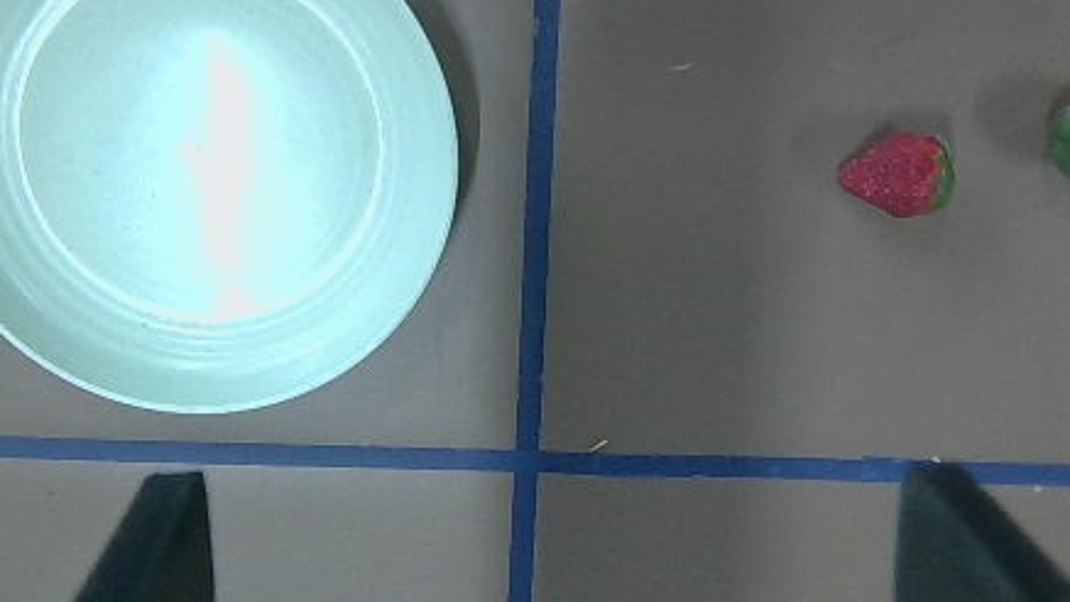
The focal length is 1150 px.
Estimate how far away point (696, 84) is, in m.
0.425
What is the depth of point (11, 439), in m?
0.468
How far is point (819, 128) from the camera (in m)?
0.429
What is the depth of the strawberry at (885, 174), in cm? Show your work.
True size ≈ 3.9 cm
Edge pixels: (838, 174), (953, 174)
Size in the image = 953 - 838 = 115 px
Distance = focal length × true size / size in the image = 1150 × 3.9 / 115 = 39.0 cm
